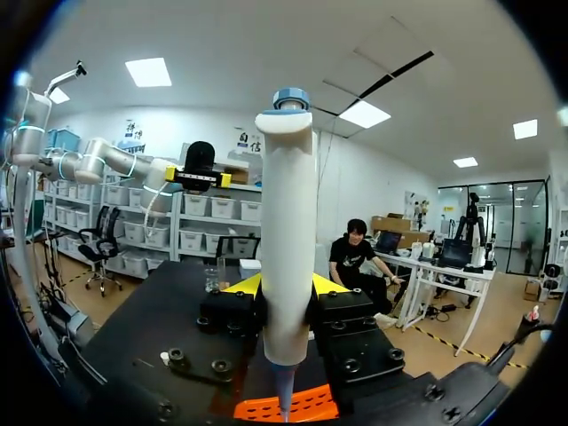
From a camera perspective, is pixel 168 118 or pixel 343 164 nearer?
pixel 168 118

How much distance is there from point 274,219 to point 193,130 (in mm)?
2971

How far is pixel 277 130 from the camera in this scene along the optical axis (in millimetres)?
71

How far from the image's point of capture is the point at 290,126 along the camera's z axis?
7.0 cm

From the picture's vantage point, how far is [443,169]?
3678 millimetres

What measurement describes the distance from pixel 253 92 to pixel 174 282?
2.389 m

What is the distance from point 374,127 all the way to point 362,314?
3289mm

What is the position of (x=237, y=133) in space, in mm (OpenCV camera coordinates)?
(-768, -1127, 2639)

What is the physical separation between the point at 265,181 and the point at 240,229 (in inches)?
99.44

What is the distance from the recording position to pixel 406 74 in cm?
130.5

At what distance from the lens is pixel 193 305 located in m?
0.498

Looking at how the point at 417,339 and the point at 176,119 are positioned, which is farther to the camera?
the point at 176,119

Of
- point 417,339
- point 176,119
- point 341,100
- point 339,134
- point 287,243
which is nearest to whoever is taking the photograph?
point 287,243

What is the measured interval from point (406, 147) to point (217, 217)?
3649 millimetres

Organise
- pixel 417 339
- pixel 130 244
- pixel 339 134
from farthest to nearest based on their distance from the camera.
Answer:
pixel 339 134 → pixel 130 244 → pixel 417 339

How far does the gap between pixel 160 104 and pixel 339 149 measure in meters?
3.268

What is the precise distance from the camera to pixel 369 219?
11.303 ft

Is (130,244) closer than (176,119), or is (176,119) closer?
(130,244)

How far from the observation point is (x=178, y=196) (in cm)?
190.2

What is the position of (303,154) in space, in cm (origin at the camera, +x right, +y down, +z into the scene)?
(0.6, -2.1, 7.3)

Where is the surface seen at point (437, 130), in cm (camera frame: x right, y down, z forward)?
(249.4, -126.8, 216.2)

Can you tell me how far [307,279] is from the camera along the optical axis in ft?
0.256

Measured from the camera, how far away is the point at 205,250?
2034mm
